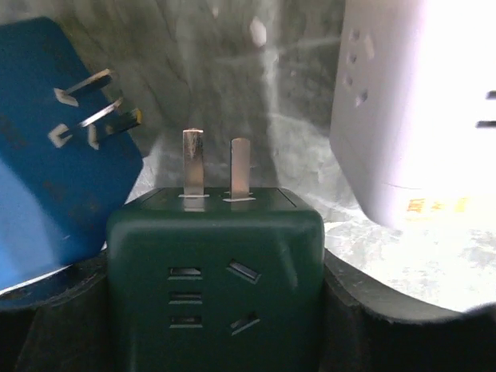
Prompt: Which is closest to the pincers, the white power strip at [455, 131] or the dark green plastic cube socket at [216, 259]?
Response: dark green plastic cube socket

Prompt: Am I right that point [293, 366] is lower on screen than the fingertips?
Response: yes

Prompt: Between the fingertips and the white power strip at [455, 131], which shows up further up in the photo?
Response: the white power strip at [455, 131]

